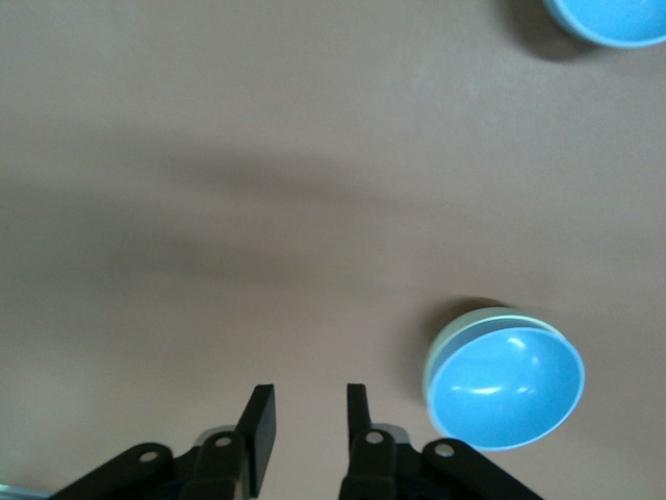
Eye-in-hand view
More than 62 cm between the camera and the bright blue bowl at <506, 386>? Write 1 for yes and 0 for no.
0
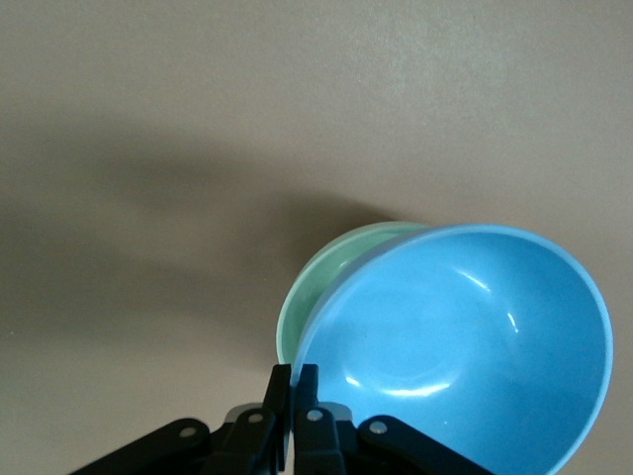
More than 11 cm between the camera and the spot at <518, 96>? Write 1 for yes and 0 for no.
1
